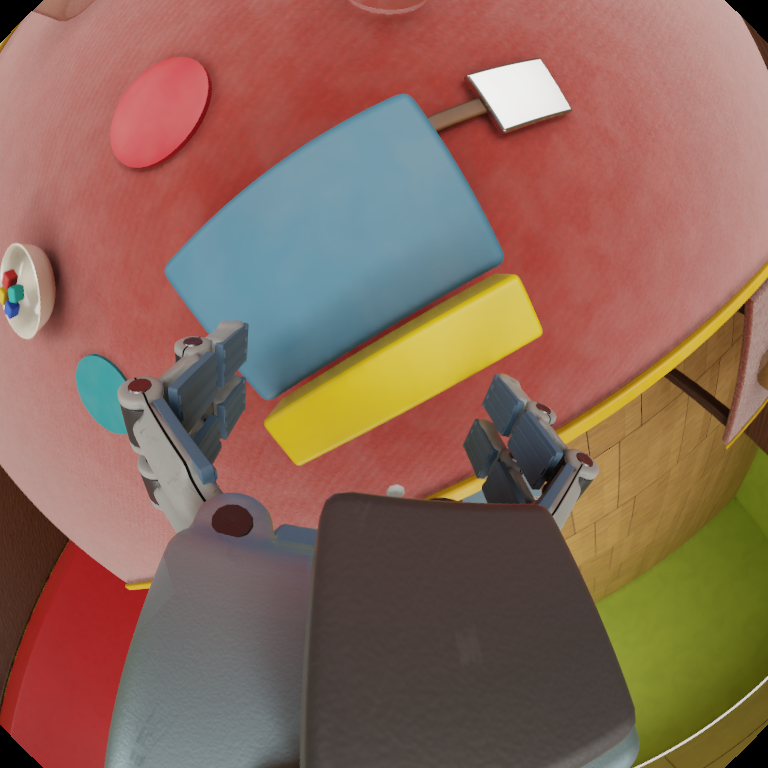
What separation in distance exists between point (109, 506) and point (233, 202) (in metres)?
0.626

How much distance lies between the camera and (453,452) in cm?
35.6

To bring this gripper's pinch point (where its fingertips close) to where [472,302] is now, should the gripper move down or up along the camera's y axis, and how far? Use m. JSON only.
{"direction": "up", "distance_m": 0.047}

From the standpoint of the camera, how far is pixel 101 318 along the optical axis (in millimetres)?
244

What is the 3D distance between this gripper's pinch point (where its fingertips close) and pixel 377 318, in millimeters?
62

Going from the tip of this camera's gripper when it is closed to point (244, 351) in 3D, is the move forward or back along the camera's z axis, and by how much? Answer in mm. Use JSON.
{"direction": "back", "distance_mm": 18}

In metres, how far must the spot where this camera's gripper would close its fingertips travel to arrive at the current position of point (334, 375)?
0.038

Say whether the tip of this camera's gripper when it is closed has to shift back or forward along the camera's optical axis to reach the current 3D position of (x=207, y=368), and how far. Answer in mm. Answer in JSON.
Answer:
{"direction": "back", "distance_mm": 57}

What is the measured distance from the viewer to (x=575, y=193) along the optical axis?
217 mm

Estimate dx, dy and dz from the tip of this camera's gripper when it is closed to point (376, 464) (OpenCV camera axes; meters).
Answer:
(-0.001, 0.092, 0.208)

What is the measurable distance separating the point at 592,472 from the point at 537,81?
311 millimetres

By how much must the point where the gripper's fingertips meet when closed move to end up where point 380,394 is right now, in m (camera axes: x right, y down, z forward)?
(0.006, 0.002, 0.027)

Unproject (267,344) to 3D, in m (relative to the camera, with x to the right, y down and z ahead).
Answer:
(-0.078, -0.026, 0.195)

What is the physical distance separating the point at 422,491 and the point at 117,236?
470 millimetres

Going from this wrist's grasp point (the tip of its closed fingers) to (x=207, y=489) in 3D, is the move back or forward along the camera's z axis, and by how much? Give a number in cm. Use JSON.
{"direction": "back", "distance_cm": 9.3}

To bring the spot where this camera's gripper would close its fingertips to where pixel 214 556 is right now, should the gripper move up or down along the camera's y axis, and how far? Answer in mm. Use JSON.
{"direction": "down", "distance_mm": 23}

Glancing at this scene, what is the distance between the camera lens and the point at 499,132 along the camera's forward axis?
18.8cm

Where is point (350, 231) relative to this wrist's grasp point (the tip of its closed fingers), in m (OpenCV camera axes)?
(-0.011, -0.092, 0.015)

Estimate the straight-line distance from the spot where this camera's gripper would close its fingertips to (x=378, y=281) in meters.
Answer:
0.073

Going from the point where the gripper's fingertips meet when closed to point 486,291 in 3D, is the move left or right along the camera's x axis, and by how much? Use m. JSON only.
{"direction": "right", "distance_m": 0.064}
